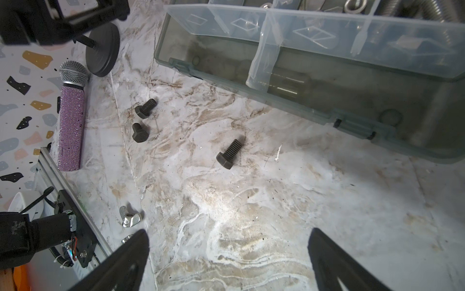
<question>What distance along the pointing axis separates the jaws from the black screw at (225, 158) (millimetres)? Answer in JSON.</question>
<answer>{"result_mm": 107}</answer>
